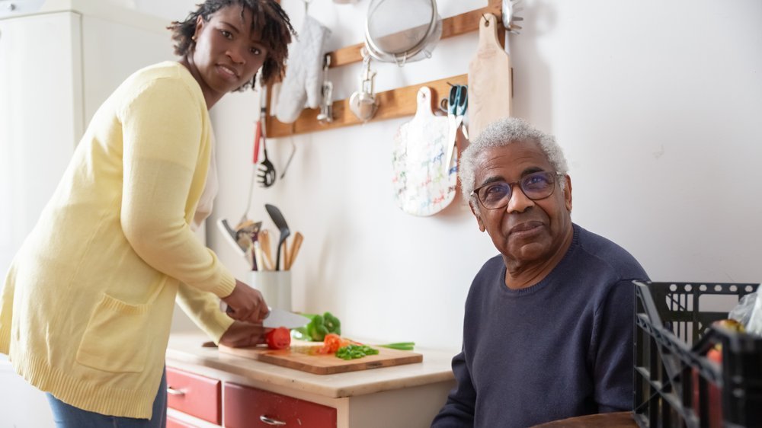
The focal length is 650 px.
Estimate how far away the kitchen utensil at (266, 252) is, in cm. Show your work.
Edge pixels: (262, 229), (270, 270)
Real size ≈ 12.8 cm
Size in pixels = √((270 - 262)² + (270 - 229)²) = 42 px
Distance from the camera = focal length × real size / size in pixels = 650 × 12.8 / 42 = 198.1 cm
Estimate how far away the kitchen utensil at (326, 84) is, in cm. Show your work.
Edge pixels: (325, 54), (325, 123)
Real size ≈ 20.8 cm
Size in pixels = 123 - 54 = 69 px
Distance from the camera = focal length × real size / size in pixels = 650 × 20.8 / 69 = 195.9 cm
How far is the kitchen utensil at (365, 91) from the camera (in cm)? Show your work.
Edge pixels: (363, 46), (363, 122)
Real size ≈ 21.0 cm
Size in pixels = 122 - 46 = 76 px
Distance from the camera = focal length × real size / size in pixels = 650 × 21.0 / 76 = 179.6 cm
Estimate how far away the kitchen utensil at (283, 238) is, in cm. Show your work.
Edge pixels: (268, 203), (279, 270)
Real size ≈ 21.0 cm
Size in pixels = √((279 - 268)² + (270 - 203)²) = 68 px
Distance from the camera = focal length × real size / size in pixels = 650 × 21.0 / 68 = 200.7 cm
